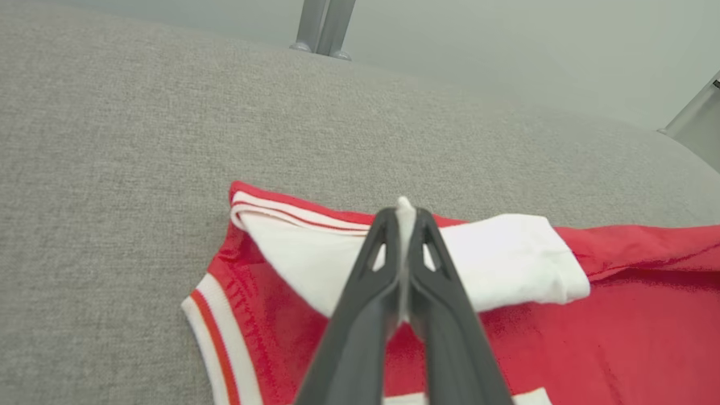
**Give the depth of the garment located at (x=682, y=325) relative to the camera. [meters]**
0.239 meters

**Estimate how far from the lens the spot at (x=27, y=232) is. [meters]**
0.163 meters

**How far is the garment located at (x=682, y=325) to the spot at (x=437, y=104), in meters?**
0.251 meters

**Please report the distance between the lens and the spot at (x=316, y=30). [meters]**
0.645 meters

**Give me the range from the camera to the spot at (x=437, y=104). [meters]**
0.355 meters

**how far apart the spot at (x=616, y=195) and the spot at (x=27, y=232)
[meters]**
0.404 meters

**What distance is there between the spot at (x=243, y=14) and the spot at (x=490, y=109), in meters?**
0.420 meters

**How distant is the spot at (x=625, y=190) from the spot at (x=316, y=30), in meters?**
0.513 meters

